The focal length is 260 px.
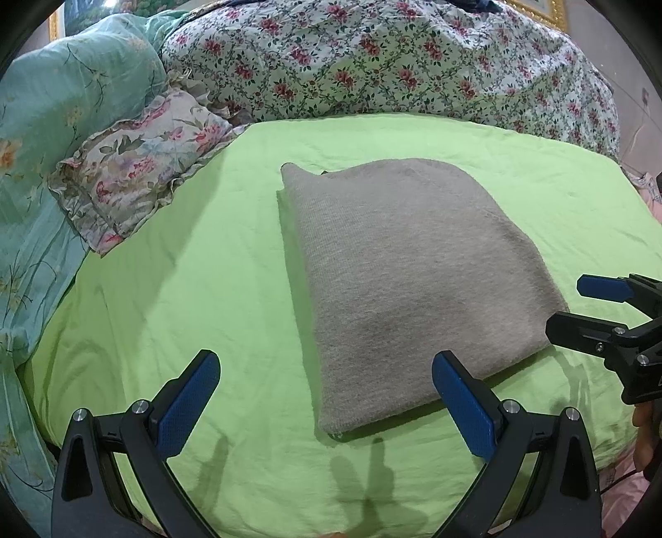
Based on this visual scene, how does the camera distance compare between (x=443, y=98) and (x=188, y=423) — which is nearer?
(x=188, y=423)

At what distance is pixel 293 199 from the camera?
265mm

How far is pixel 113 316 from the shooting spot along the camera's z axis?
0.246 meters

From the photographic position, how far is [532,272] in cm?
17.4

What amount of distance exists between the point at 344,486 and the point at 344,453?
0.090 feet

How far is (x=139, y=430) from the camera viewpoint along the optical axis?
2.00 inches

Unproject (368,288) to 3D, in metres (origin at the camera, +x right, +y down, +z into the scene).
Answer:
(0.028, 0.007, 0.177)

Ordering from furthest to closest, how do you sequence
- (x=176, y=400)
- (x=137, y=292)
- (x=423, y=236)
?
(x=137, y=292) > (x=423, y=236) > (x=176, y=400)

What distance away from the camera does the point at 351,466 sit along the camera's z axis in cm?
14.8

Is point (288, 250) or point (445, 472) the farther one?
point (288, 250)

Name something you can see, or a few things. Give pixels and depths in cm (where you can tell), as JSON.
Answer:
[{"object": "floral quilt", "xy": [393, 58]}, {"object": "small floral ruffled pillow", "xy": [137, 166], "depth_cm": 34.9}, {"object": "grey knit sweater", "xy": [410, 282], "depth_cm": 17.9}, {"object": "teal floral pillow", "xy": [62, 95]}, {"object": "green sheet", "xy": [186, 269], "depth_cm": 29.3}]

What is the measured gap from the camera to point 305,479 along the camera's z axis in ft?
0.473

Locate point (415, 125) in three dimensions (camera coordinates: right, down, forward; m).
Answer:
(0.188, -0.325, 0.456)

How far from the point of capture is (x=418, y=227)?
0.704 feet

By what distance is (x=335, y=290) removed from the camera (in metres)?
0.177

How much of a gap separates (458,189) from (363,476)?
296mm

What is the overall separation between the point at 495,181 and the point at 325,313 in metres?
0.365

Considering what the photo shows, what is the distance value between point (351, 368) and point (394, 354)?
0.095ft
